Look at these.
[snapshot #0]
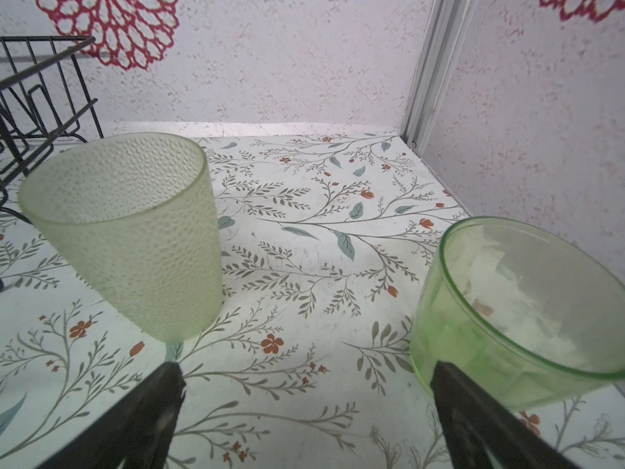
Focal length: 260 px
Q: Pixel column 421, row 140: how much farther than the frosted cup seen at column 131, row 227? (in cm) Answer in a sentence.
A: Subtracting the depth of the frosted cup seen at column 131, row 227 from that of pixel column 421, row 140 gives 37.3 cm.
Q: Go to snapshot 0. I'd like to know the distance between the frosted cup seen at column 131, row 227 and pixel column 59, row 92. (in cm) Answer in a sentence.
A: As the crow flies, the frosted cup seen at column 131, row 227 to pixel column 59, row 92 is 44.8 cm.
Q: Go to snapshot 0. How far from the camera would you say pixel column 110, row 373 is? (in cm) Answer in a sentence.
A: The camera sees pixel column 110, row 373 at a depth of 17.0 cm.
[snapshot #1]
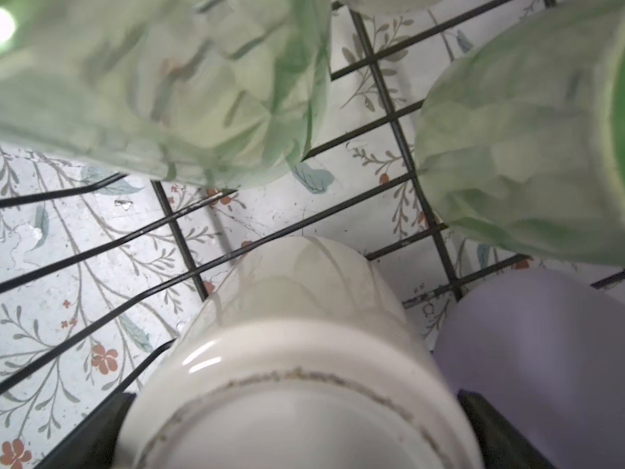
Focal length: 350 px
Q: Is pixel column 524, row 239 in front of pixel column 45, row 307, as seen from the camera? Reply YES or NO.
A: YES
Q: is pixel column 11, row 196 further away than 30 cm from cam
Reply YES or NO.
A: NO
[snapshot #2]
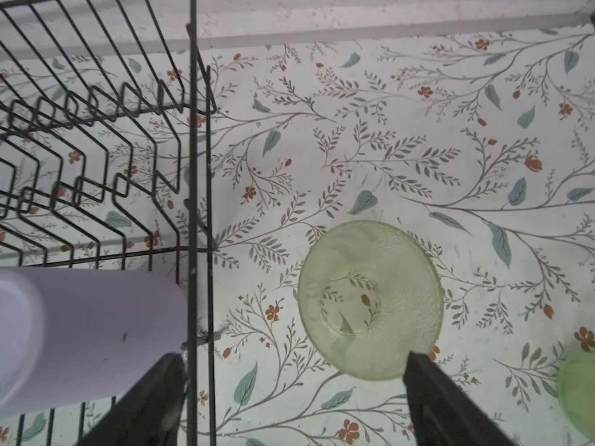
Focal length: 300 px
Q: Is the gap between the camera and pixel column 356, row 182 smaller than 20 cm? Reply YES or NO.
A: NO
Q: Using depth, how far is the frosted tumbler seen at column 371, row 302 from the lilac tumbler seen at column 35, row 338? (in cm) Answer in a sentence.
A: The straight-line distance between the frosted tumbler seen at column 371, row 302 and the lilac tumbler seen at column 35, row 338 is 15.7 cm.
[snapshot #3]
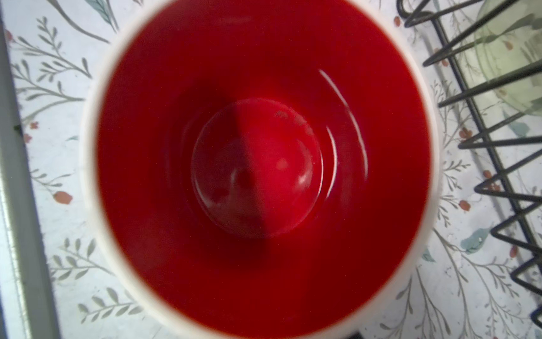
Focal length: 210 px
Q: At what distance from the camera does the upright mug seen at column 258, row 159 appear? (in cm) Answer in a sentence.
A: The distance between the lens and the upright mug seen at column 258, row 159 is 10.9 cm.
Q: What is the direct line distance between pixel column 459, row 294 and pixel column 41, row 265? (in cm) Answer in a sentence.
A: A string stretched from pixel column 459, row 294 to pixel column 41, row 265 would measure 24.4 cm.
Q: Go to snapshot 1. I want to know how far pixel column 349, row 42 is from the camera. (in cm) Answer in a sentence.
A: Pixel column 349, row 42 is at a depth of 17.0 cm.
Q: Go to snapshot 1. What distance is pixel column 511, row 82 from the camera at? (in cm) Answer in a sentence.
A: In camera coordinates, pixel column 511, row 82 has a depth of 10.4 cm.
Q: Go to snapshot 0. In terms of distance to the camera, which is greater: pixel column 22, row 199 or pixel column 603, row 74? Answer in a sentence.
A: Checking pixel column 22, row 199 against pixel column 603, row 74, the farther from the camera turns out to be pixel column 603, row 74.
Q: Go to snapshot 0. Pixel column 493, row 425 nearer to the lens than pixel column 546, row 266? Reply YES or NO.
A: YES
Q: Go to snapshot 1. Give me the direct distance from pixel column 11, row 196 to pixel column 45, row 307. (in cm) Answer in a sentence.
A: A straight line from pixel column 11, row 196 to pixel column 45, row 307 would be 5.7 cm long.
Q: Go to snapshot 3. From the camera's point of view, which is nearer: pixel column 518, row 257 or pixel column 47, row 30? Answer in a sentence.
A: Of pixel column 518, row 257 and pixel column 47, row 30, the lower depth value goes to pixel column 47, row 30.
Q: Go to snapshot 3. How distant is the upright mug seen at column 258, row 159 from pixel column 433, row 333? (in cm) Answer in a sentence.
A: The 3D distance between pixel column 433, row 333 and the upright mug seen at column 258, row 159 comes to 15.3 cm.
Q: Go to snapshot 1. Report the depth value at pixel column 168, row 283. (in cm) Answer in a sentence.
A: The depth at pixel column 168, row 283 is 17.1 cm.
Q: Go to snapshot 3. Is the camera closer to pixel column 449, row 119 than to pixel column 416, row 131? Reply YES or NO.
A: NO
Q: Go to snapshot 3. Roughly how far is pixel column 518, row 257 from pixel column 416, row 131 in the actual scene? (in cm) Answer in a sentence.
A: The straight-line distance between pixel column 518, row 257 and pixel column 416, row 131 is 17.9 cm.
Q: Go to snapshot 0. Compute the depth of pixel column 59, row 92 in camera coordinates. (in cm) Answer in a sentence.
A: Seen from the camera, pixel column 59, row 92 lies at a depth of 37.7 cm.
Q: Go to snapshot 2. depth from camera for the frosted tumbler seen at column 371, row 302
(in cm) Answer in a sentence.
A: Along the camera's viewing axis, the frosted tumbler seen at column 371, row 302 is 16.4 cm out.
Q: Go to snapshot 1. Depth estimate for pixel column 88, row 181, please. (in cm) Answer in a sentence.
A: By my estimate, pixel column 88, row 181 is 17.6 cm from the camera.
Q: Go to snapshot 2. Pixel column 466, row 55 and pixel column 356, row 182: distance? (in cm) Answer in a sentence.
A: Between pixel column 466, row 55 and pixel column 356, row 182, the distance is 20.0 cm.
